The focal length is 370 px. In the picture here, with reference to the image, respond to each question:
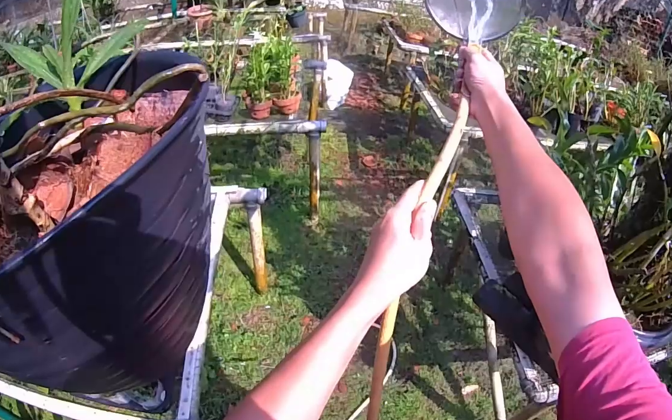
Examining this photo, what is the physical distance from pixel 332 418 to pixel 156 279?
1.349 m

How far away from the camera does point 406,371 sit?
150.0cm

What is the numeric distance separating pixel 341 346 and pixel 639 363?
264mm

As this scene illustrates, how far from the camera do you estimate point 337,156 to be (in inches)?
99.63

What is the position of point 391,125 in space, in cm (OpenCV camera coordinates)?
(43.1, -65.9, 282.6)

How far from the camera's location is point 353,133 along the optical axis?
271.4cm

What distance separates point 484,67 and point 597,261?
1.022ft

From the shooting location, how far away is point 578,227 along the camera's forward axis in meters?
0.309

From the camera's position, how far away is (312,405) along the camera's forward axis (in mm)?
313

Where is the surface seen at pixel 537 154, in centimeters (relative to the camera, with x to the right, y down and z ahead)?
(23.1, -6.4, 38.1)

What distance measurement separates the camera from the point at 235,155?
2.451 m

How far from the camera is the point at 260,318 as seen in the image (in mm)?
1666

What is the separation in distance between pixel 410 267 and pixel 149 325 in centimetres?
25.4

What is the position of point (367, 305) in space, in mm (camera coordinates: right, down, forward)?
(30, 93, 352)

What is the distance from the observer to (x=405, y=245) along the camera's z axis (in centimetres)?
37.5

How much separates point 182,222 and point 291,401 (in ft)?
0.684

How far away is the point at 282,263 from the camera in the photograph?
74.38 inches
